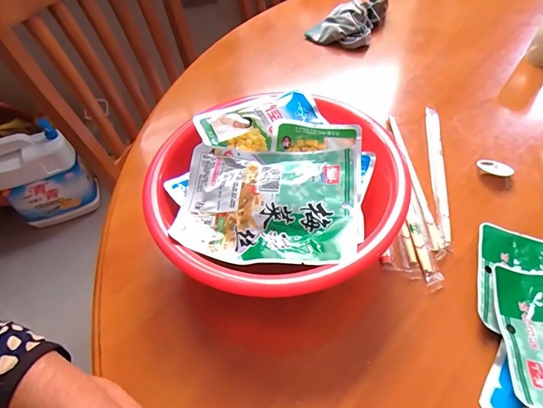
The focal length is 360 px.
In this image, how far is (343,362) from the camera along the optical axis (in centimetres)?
28.4

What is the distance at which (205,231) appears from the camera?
30.2cm

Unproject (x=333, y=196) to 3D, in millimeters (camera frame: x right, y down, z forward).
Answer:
(52, -6, 299)

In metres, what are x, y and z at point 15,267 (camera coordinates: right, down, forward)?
(-0.910, 0.226, 1.264)

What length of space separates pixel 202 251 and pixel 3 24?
0.582 m

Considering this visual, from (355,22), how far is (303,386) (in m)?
0.546

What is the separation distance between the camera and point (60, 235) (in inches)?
51.56

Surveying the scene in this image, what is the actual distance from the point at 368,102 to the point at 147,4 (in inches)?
24.91

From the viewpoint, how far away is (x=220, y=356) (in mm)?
295

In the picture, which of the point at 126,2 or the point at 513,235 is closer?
the point at 513,235

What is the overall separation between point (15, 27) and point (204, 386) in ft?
2.153

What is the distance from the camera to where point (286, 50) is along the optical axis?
1.943 feet

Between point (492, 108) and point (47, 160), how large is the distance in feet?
3.946

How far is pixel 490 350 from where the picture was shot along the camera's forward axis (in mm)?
280

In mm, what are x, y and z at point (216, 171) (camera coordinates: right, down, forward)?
(-51, -30, 329)

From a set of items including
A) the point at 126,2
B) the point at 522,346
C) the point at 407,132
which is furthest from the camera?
the point at 126,2

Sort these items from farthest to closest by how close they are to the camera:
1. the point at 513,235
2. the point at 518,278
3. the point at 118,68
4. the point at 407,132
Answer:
the point at 118,68, the point at 407,132, the point at 513,235, the point at 518,278

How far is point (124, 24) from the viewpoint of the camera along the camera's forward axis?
0.833 metres

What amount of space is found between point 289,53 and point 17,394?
54.8 cm

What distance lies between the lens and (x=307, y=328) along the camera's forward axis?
30.2cm

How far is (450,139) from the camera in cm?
43.6

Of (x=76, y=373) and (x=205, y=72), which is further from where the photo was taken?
(x=205, y=72)

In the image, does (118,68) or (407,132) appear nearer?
(407,132)
